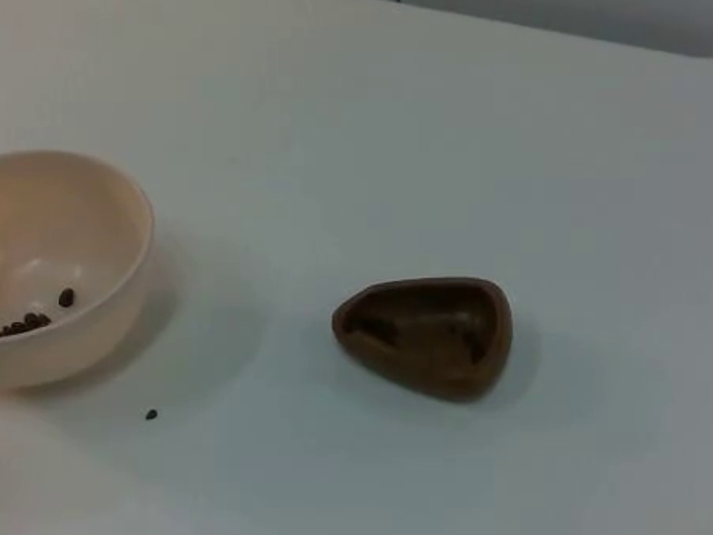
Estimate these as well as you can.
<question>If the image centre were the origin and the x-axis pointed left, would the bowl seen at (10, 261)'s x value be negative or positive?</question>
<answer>Positive.</answer>
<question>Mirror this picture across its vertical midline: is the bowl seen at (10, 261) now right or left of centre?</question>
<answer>Right.</answer>
